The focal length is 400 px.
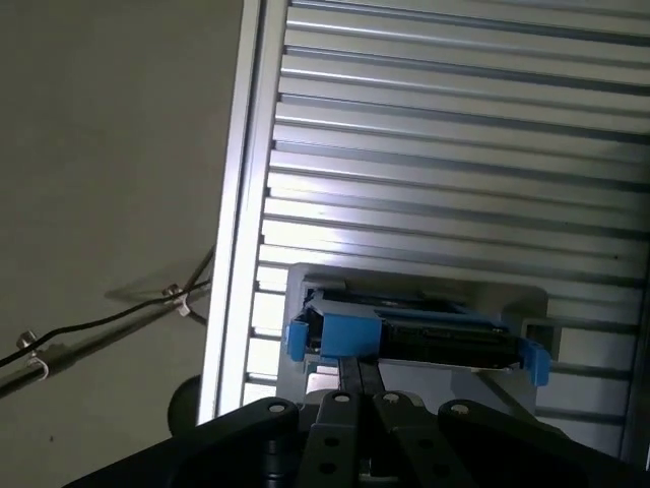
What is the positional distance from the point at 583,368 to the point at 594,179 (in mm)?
164

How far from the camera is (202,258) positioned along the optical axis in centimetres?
113.2

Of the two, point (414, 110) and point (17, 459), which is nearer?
point (414, 110)

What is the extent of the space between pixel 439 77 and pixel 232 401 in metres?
0.329

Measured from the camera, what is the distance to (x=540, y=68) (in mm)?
341

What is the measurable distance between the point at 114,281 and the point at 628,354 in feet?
3.846

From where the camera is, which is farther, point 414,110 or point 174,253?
point 174,253

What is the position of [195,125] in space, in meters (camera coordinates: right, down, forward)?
(-0.369, -0.354, 1.144)

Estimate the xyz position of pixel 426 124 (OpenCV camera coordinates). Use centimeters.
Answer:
(8.6, -10.6, 34.2)

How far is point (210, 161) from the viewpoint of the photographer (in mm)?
1141

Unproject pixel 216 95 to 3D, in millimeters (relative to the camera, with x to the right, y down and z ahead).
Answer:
(-308, -441, 1145)

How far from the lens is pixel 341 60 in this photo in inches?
13.53

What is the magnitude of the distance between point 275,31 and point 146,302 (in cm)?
96.0

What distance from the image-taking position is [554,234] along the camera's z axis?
1.140 feet

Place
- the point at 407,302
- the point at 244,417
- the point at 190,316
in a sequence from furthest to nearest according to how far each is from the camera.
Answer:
the point at 190,316, the point at 407,302, the point at 244,417

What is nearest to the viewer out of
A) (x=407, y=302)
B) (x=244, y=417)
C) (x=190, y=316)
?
(x=244, y=417)

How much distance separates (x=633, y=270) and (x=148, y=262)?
110.2 centimetres

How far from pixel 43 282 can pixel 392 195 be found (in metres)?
1.196

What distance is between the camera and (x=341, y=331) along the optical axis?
0.181 metres

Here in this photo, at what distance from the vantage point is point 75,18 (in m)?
1.167

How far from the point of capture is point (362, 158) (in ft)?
1.128

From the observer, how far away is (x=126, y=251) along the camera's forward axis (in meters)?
1.140

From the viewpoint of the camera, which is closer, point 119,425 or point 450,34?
point 450,34
